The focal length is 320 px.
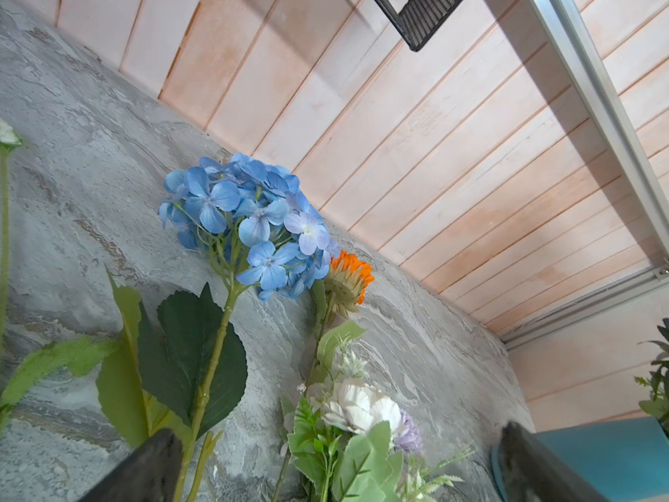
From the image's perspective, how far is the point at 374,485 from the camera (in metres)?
0.23

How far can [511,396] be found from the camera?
2.199 ft

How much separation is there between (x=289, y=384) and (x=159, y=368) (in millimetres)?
154

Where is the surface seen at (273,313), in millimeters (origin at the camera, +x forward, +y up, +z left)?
(361, -66, 68)

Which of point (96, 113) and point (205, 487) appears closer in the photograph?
point (205, 487)

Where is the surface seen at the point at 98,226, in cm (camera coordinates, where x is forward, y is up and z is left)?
(28.3, 2.0, 20.4)

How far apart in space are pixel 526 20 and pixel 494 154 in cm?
17.1

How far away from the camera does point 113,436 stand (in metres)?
0.22

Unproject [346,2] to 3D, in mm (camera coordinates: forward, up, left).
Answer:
(386, 272, -14)

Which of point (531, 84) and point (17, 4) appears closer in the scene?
point (17, 4)

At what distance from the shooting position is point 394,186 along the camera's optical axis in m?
0.55

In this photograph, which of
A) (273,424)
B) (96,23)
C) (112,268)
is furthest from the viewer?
(96,23)

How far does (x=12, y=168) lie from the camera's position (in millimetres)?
263

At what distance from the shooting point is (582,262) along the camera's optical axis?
684 millimetres

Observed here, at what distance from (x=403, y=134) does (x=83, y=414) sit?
18.50 inches

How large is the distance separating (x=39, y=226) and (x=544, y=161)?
645 mm

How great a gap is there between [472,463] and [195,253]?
0.47 meters

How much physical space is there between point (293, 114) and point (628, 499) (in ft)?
2.08

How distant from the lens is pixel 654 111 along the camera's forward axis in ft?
1.56

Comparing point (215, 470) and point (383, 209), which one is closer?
point (215, 470)

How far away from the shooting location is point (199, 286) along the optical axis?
1.041 ft

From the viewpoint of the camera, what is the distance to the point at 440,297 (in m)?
0.69

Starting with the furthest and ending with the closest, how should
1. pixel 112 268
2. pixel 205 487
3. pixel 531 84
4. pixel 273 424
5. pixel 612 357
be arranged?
pixel 612 357, pixel 531 84, pixel 273 424, pixel 112 268, pixel 205 487
